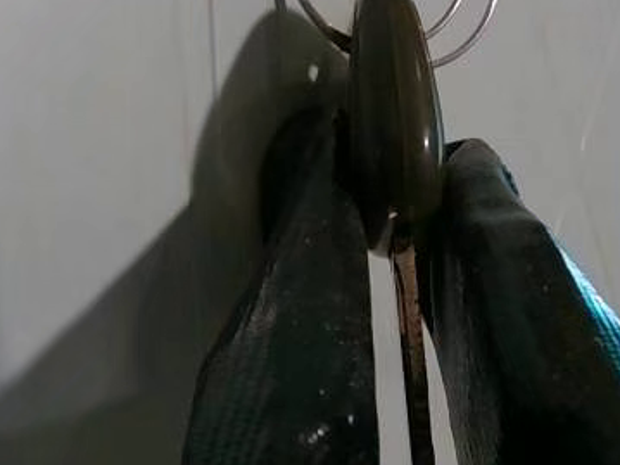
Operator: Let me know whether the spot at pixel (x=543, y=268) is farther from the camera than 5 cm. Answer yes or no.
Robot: Yes
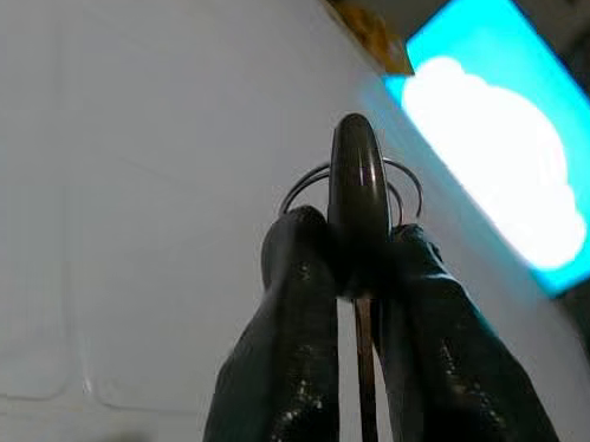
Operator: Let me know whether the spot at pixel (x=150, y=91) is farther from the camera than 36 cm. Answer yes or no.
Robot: No
